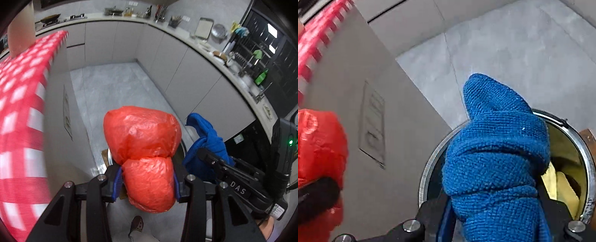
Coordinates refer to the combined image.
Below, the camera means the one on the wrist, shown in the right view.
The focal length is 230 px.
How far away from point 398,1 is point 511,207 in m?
1.812

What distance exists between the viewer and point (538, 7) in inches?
60.57

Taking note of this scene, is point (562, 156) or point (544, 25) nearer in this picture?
point (562, 156)

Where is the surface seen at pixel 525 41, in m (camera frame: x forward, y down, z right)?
(1.394, -0.524, 0.493)

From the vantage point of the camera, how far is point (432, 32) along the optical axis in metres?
1.861

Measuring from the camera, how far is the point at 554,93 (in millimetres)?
1090

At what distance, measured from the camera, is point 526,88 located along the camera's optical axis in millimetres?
1186

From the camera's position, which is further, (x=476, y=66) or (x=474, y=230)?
(x=476, y=66)

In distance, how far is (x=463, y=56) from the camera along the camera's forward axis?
1571 millimetres

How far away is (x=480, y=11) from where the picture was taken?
5.774 ft

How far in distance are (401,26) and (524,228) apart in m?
1.908

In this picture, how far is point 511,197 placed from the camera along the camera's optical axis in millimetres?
86

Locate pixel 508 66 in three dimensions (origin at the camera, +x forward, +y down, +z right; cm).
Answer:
(133.1, -32.4, 35.9)

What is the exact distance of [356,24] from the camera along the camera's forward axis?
0.569 metres

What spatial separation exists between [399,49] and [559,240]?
202.5 centimetres

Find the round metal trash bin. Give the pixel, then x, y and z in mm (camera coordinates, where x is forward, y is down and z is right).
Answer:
[589, 175], at (234, 66, 167)

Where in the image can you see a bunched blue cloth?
[497,175]

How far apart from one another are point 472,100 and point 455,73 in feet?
4.596

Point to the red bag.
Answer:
(307, 148)

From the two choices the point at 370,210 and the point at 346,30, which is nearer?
the point at 370,210
